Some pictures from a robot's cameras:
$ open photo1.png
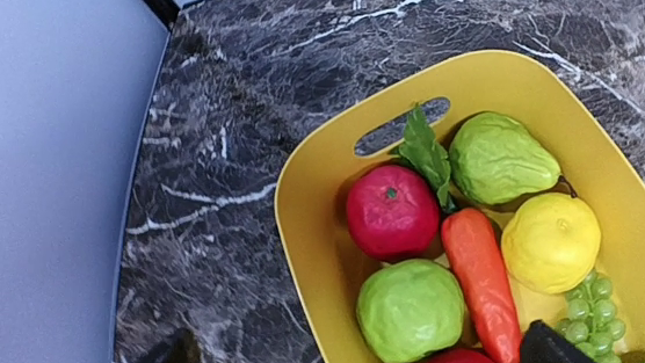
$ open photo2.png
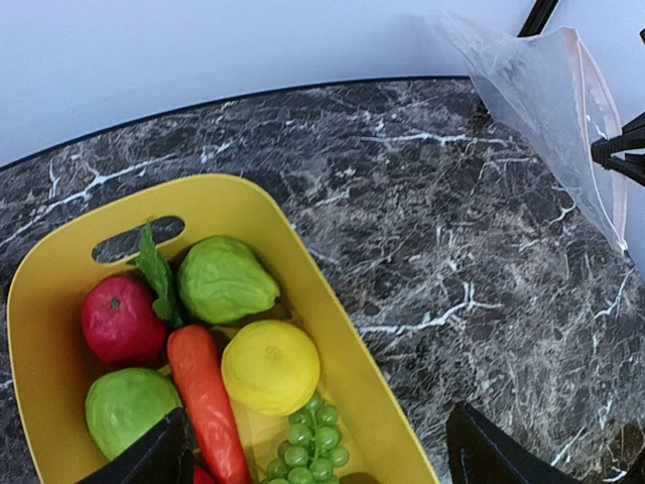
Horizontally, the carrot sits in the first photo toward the right.
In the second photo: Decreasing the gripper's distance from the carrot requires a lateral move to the left.
